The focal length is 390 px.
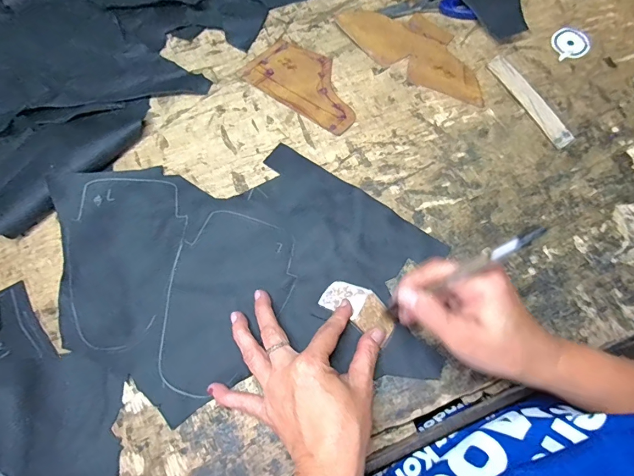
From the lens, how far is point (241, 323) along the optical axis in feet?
1.076

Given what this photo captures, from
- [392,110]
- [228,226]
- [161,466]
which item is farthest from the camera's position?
[392,110]

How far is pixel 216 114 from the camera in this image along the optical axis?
1.375ft

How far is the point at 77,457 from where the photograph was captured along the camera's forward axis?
0.982 ft

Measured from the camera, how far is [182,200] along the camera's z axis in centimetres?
38.0

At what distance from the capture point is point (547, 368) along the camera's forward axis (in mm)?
266

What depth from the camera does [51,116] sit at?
16.09 inches

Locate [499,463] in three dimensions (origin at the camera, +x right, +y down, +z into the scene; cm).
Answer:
(12.1, 14.9, 25.9)

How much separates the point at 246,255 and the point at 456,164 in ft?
0.736

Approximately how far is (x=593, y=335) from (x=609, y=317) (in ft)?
0.073

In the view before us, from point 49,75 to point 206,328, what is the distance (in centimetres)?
34.0

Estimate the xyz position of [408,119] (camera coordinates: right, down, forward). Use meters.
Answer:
(0.095, -0.123, 0.409)

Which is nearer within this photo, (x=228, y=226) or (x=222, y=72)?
(x=228, y=226)

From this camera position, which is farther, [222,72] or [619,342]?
[222,72]

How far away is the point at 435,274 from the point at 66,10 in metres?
0.514

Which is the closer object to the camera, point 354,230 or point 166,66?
point 354,230

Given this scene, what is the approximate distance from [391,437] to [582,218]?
0.867 feet

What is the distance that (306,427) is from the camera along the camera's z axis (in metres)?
0.270

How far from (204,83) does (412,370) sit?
36.2 centimetres

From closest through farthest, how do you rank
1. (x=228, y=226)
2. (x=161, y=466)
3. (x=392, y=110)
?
(x=161, y=466)
(x=228, y=226)
(x=392, y=110)

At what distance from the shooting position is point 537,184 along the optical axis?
0.379 metres

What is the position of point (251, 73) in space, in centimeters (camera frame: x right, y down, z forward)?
(-7.2, -18.2, 43.4)

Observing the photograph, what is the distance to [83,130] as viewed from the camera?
39.8cm
